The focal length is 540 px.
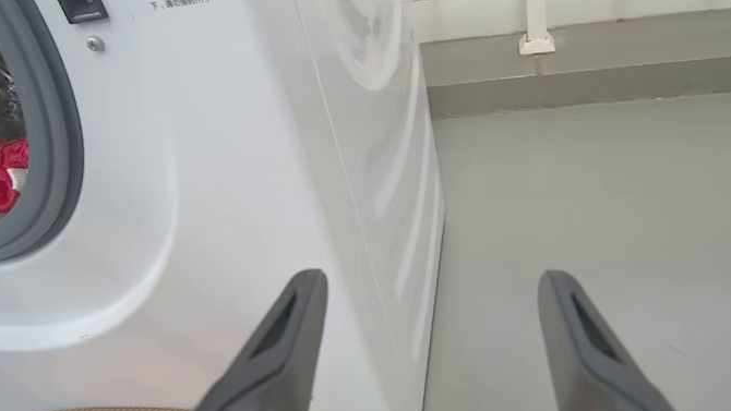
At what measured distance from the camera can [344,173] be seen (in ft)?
1.171

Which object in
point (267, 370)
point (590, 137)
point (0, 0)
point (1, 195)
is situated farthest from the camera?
point (590, 137)

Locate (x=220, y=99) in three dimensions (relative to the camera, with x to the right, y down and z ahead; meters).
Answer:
(-0.074, -0.054, 0.280)

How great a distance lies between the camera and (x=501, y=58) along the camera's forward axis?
1078 mm

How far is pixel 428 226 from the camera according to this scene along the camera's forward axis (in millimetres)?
667

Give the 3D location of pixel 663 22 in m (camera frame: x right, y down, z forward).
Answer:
(0.628, -0.388, 1.065)

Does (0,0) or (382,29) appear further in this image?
(382,29)

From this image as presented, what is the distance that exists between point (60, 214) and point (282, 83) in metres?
0.215

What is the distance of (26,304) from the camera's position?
17.97 inches

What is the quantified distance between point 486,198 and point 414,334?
1.206 feet

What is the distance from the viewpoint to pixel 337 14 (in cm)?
35.8

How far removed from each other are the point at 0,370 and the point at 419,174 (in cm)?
44.3

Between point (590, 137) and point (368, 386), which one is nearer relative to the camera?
point (368, 386)

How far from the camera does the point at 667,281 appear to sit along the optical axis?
0.635m

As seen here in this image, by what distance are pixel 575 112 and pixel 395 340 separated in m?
0.704

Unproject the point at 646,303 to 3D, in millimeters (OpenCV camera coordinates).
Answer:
(337, 119, 617)

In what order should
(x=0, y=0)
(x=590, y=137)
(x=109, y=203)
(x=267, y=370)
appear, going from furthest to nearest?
1. (x=590, y=137)
2. (x=109, y=203)
3. (x=0, y=0)
4. (x=267, y=370)

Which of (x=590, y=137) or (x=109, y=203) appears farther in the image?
(x=590, y=137)

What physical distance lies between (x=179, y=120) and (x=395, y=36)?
0.942 feet

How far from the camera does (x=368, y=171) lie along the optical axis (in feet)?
1.339

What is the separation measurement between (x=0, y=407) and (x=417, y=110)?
0.524 m

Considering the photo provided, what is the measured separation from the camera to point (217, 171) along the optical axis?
31.0 centimetres

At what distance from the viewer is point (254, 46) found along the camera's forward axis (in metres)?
0.260
